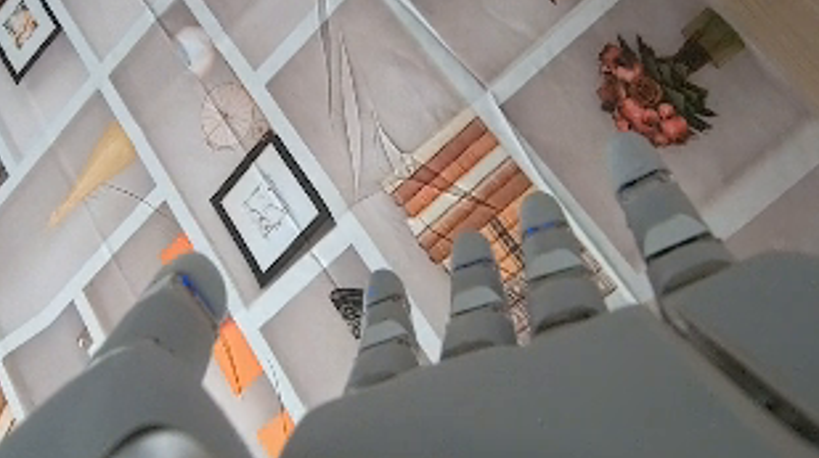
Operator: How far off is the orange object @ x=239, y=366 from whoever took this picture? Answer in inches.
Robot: 22.6 inches.
